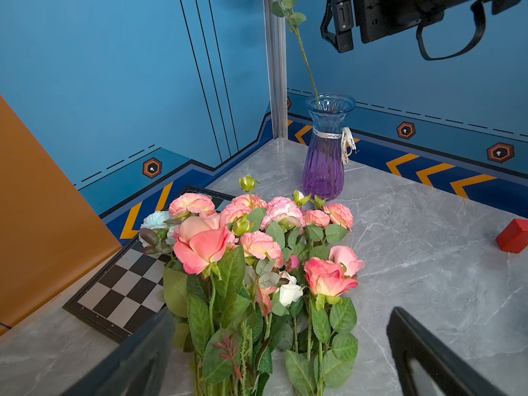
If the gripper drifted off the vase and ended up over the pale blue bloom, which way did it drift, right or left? left
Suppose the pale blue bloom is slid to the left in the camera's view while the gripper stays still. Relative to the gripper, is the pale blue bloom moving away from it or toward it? away from it
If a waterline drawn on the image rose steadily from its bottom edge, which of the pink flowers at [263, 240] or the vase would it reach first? the pink flowers
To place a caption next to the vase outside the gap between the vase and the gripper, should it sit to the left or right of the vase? right
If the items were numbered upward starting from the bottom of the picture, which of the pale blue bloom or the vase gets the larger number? the vase
